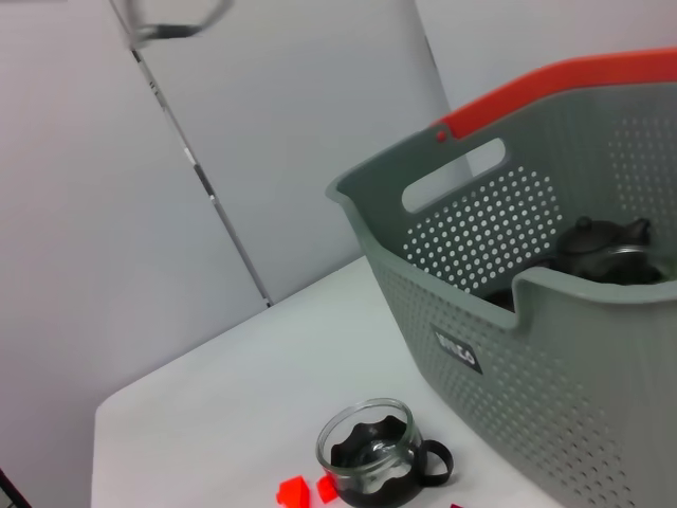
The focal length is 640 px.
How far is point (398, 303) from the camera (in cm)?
49.9
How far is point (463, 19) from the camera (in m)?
0.750
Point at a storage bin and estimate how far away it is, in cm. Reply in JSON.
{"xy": [551, 359], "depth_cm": 30.5}
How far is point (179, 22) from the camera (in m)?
0.706
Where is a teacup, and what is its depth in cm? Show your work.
Pixel: (373, 456)
Opposite edges: (331, 477), (420, 434)
Size in the image = sqrt((420 - 331)^2 + (477 - 434)^2) = 99 px
True size: about 7.0 cm
Distance = focal length * true size / size in the image = 640 * 7.0 / 99 = 45.3 cm
